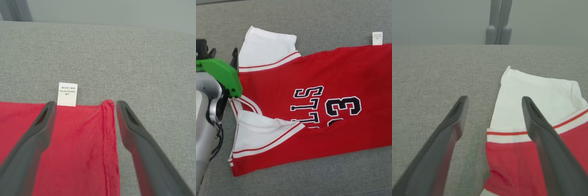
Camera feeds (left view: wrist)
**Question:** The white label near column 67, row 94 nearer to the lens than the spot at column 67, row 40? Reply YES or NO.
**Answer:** YES

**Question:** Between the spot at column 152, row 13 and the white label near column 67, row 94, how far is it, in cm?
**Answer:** approx 55.9 cm

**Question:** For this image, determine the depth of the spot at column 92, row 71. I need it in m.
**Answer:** The spot at column 92, row 71 sits about 0.246 m away.

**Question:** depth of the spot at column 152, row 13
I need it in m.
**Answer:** 0.591 m from the camera.

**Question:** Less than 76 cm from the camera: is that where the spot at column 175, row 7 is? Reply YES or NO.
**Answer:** YES

